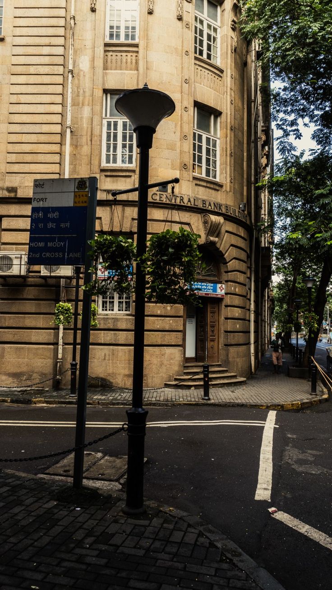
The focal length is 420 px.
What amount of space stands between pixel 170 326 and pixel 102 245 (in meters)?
9.72

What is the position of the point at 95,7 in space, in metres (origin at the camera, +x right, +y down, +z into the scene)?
(-2.52, -10.25, 14.85)

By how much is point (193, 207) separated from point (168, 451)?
962cm

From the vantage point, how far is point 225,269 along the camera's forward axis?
16.0 m

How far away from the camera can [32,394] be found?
12.6m

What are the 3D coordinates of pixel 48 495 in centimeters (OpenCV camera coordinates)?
(-142, 242, 502)

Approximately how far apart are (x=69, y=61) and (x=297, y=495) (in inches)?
588

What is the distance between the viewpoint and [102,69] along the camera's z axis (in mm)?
14727

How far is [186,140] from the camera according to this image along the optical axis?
15.2 m

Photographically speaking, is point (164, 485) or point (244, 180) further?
point (244, 180)

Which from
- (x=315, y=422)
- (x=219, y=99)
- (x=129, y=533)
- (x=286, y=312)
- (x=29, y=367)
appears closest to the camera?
(x=129, y=533)

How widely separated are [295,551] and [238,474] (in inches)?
82.5

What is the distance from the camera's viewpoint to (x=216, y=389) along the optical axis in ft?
46.1

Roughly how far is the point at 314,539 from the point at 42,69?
1577 cm

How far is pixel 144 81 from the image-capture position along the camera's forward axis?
48.7 feet

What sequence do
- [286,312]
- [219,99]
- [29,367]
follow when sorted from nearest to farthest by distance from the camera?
[29,367] → [219,99] → [286,312]

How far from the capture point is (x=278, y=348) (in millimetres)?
19875

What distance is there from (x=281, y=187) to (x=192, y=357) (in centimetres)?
862

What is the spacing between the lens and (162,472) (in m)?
6.29

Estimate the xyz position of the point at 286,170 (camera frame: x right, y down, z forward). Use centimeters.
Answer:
(533, -548, 1839)

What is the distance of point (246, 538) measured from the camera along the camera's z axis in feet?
14.5

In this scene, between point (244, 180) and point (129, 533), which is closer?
point (129, 533)
